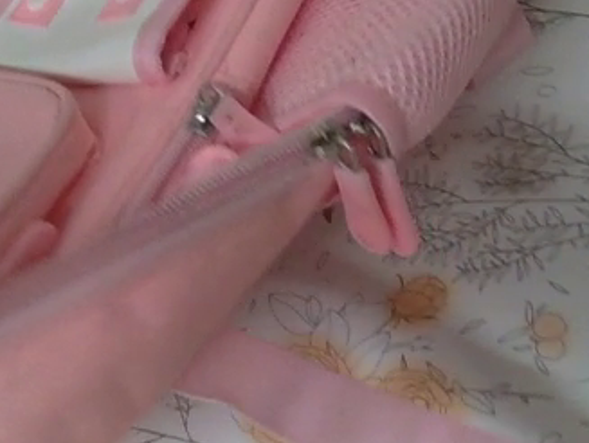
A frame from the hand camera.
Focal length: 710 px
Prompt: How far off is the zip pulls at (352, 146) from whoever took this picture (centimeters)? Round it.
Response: It's roughly 18 centimeters from the lens.

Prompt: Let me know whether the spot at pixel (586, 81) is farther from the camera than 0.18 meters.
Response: yes

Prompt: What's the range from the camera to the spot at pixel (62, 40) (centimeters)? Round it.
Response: The depth is 26 centimeters.

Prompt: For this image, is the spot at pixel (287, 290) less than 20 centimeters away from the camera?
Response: no

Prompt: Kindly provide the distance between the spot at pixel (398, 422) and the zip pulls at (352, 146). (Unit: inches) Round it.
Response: Around 4 inches.

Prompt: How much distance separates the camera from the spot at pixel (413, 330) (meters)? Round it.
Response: Roughly 0.26 meters from the viewpoint.

